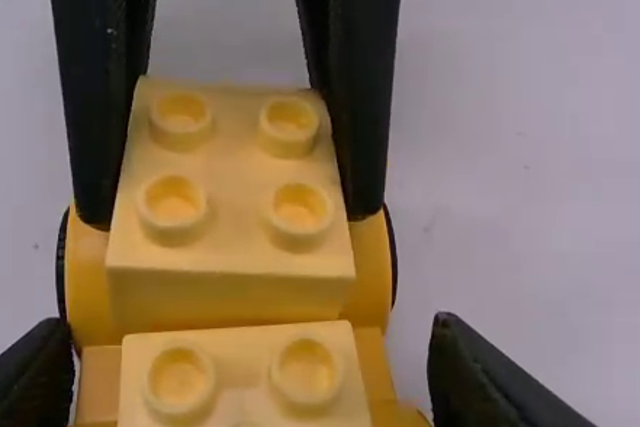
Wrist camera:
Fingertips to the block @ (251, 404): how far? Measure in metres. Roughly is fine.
approximately 0.03 m

